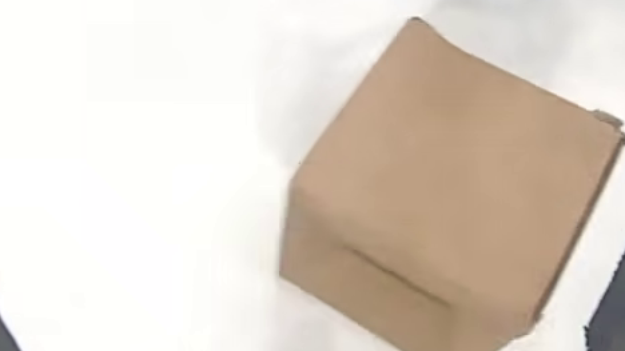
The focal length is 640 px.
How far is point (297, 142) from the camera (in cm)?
29.3
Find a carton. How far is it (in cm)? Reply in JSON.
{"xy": [452, 203], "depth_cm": 19.5}
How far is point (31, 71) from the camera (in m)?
0.300
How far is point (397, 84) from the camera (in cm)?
21.3
